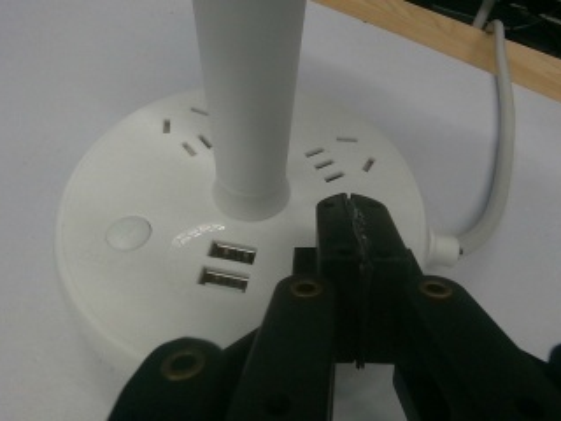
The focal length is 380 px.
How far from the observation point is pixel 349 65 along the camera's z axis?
22.0 cm

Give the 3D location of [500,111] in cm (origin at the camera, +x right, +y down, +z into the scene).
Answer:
(12.2, -5.5, 20.0)

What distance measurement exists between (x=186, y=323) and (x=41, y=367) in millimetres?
54

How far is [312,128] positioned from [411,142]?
6.8 cm

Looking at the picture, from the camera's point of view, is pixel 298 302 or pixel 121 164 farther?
pixel 121 164

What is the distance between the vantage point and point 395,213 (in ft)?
0.396

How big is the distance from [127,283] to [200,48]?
0.062 m

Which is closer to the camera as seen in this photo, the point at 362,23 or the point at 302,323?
the point at 302,323

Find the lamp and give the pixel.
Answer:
[139, 237]

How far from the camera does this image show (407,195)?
12.5 centimetres

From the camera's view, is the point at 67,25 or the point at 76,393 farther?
the point at 67,25

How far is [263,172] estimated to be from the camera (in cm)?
10.3

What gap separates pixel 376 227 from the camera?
83mm

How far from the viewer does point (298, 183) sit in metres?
0.125

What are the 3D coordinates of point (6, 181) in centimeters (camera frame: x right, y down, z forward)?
(-10.7, -1.1, 15.7)

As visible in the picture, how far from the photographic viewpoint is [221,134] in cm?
9.5

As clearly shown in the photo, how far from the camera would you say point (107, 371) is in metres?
0.117

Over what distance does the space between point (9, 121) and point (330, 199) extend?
6.02 inches
